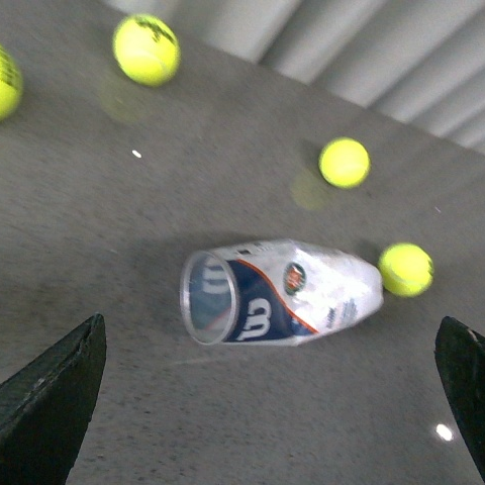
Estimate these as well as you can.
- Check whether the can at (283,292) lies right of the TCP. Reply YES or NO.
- YES
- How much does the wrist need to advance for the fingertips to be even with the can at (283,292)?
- 8 in
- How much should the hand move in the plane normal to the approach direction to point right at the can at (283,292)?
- right: 1 in; down: 5 in
